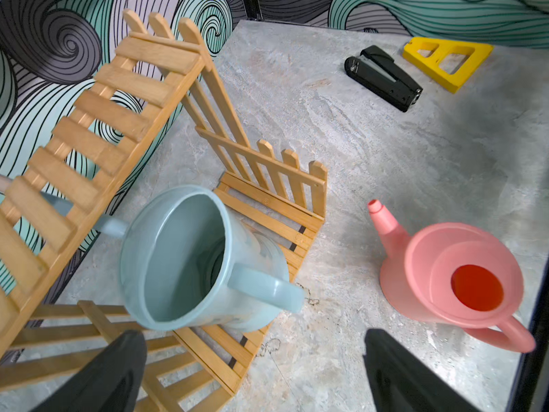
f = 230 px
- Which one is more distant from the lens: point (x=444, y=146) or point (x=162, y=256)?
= point (x=444, y=146)
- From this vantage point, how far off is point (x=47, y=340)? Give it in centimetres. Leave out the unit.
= 19.6
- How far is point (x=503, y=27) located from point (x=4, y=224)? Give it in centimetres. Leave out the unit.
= 74.4
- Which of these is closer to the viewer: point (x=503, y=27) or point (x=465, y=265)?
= point (x=465, y=265)
